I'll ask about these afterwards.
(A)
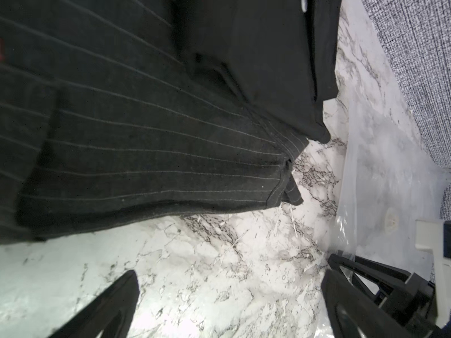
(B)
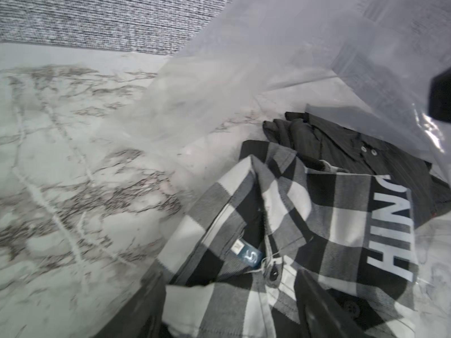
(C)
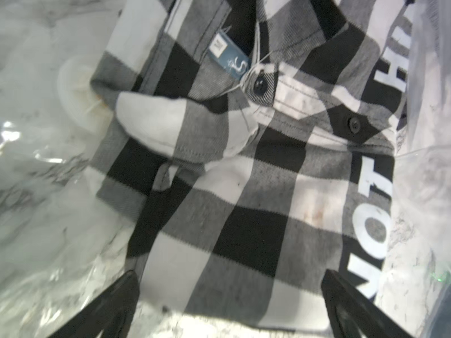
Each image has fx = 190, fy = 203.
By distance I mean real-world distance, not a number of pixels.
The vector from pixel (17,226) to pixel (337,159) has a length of 8.8 inches.
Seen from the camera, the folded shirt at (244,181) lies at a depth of 5.3 inches.
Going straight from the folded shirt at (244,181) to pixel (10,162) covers 6.0 inches.
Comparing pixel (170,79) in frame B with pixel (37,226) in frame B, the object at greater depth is pixel (170,79) in frame B.
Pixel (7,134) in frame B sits 8.4 inches from the camera.
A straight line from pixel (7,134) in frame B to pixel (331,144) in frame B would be 16.6 inches long.
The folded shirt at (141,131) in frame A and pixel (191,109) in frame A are 1.3 inches apart.
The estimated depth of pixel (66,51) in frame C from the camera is 5.6 inches.
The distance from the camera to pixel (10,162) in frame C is 4.9 inches.
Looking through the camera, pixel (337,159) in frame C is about 5.7 inches away.
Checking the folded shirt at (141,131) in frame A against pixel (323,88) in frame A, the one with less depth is the folded shirt at (141,131) in frame A.
